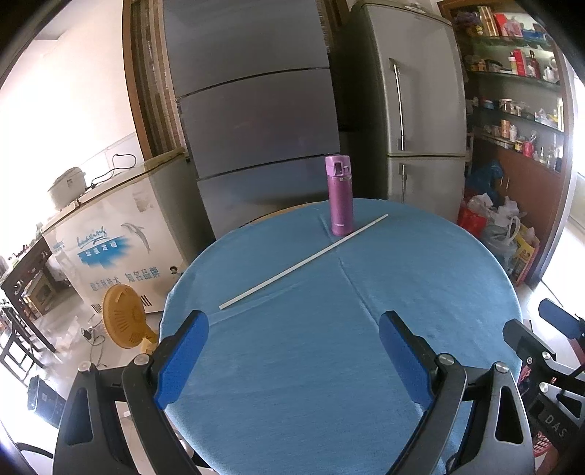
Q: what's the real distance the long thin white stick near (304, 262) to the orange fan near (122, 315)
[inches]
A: 37.2in
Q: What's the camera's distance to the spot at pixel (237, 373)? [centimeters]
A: 33.0cm
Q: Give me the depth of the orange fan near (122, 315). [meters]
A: 0.829m
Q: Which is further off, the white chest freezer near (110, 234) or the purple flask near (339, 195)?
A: The white chest freezer
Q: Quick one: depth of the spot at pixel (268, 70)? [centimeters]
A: 59.3cm
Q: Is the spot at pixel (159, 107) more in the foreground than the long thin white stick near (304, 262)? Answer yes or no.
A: No
